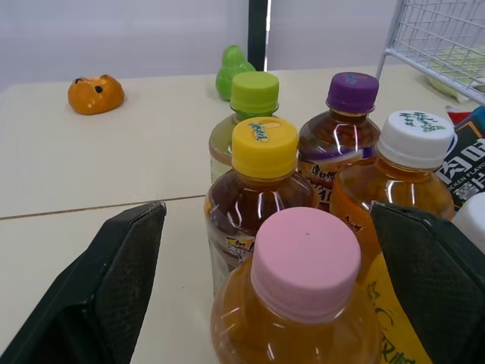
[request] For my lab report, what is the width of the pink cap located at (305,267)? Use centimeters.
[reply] 2.7
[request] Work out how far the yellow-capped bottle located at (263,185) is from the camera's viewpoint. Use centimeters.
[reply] 13.6
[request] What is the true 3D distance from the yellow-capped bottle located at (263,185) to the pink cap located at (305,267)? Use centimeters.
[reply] 6.3
